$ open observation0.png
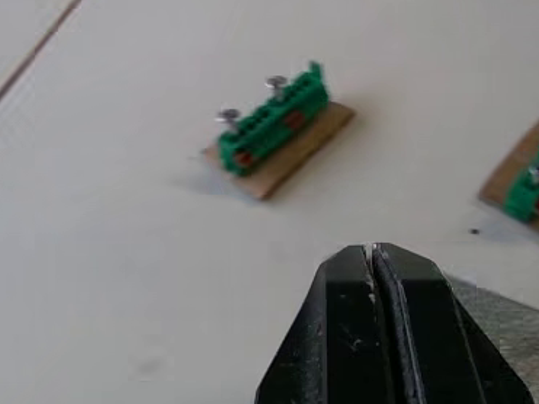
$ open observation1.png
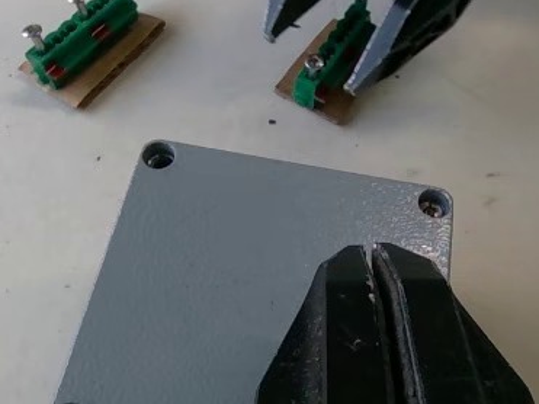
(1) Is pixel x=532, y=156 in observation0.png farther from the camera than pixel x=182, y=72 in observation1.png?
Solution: no
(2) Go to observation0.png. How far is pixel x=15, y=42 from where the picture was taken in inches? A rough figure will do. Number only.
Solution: 10
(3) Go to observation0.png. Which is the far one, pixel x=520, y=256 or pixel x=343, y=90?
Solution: pixel x=343, y=90
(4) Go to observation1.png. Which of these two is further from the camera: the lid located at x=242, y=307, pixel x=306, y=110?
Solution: pixel x=306, y=110
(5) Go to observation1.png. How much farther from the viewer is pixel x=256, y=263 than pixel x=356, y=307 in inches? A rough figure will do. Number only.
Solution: 2
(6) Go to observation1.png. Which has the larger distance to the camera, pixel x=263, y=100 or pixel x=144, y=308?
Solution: pixel x=263, y=100
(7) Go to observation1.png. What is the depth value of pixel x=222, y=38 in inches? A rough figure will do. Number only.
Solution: 9
